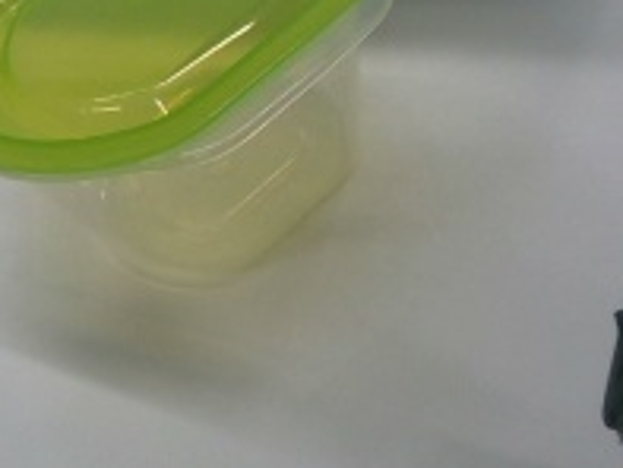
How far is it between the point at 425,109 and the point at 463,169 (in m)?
0.024

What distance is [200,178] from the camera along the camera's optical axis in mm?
196

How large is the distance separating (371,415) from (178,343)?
5.0 cm

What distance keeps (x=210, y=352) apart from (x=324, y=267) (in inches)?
1.35

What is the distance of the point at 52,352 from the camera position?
0.173m

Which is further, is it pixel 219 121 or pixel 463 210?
pixel 463 210

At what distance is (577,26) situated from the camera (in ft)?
0.638

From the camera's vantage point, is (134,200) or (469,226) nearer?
(469,226)

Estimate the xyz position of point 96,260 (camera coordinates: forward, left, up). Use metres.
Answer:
(0.188, 0.061, -0.008)

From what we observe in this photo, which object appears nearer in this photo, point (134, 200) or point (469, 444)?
point (469, 444)

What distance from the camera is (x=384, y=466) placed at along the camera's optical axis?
0.457 feet

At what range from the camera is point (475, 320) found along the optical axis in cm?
15.3

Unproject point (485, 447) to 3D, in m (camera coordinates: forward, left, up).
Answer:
(0.138, -0.033, -0.041)

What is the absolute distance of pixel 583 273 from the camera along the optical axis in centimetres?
15.4

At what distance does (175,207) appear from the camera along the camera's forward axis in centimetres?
19.2

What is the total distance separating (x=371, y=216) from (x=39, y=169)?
82mm

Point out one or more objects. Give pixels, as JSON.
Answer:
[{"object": "tub", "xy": [172, 61]}]

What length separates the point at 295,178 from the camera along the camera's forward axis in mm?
188
